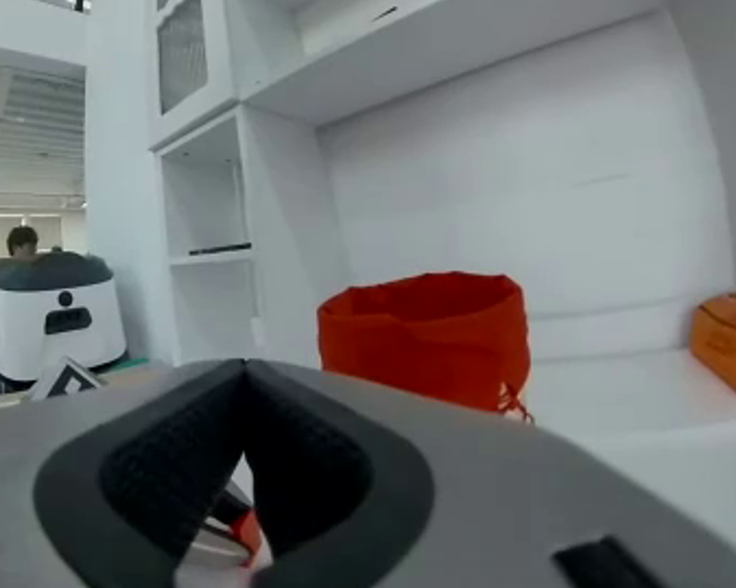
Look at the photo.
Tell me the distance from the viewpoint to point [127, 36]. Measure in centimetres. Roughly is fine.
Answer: Point [127, 36] sits about 89 cm away.
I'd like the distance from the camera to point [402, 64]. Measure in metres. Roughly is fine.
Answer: Its depth is about 0.42 m.
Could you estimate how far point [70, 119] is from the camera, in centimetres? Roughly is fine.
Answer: Close to 176 cm.
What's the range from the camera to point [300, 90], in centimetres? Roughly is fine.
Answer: Depth: 43 cm.
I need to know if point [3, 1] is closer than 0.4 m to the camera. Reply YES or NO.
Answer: NO
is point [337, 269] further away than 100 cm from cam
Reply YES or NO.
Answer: NO
